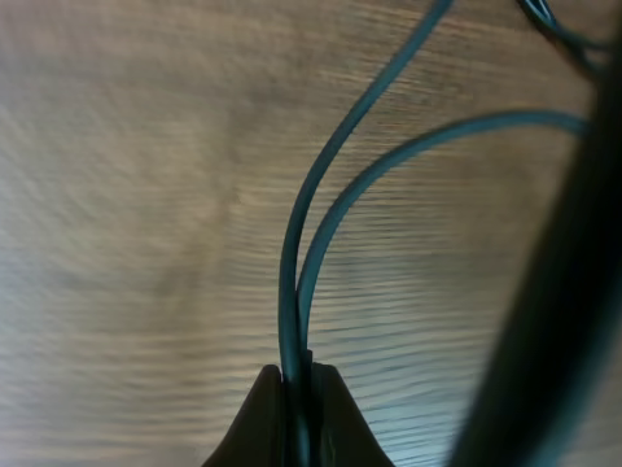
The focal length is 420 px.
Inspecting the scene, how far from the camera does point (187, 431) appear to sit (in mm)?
125

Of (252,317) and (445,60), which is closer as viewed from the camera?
(252,317)

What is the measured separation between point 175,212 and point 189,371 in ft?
0.16

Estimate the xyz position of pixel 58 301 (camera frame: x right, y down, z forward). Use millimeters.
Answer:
(-70, 19, 115)

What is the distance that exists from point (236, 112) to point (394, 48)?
0.212ft

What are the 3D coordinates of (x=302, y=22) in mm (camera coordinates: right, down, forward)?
(-3, -72, 142)

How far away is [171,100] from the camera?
12.7 centimetres

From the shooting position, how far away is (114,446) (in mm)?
118

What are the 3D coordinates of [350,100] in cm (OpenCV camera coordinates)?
(1.4, -4.6, 14.7)

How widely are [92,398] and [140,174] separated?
0.215 feet

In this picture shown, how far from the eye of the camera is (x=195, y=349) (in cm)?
12.7

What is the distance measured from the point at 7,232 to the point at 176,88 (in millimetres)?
63

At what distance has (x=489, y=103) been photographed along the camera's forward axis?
0.546 feet

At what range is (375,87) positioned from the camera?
150 millimetres

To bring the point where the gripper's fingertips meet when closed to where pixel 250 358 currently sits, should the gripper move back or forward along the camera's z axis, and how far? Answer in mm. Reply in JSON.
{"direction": "forward", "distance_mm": 37}

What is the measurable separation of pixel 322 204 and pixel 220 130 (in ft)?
0.13

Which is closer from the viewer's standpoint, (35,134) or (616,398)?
(35,134)

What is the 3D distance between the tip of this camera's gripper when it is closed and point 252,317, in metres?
0.04

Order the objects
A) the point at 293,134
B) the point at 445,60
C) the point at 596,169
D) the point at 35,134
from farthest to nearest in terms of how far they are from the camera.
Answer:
the point at 596,169
the point at 445,60
the point at 293,134
the point at 35,134

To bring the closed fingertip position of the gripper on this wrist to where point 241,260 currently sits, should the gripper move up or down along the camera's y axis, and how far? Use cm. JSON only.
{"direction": "up", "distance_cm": 2.6}

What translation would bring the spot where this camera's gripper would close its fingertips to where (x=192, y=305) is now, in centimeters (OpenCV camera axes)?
(-3.4, -1.3, 3.2)

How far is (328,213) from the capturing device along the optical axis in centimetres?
14.3

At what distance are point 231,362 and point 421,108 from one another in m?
0.11

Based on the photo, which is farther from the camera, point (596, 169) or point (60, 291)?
point (596, 169)

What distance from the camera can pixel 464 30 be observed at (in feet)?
0.54

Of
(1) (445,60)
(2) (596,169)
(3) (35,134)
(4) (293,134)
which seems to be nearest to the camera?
(3) (35,134)

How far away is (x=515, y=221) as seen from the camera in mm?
168
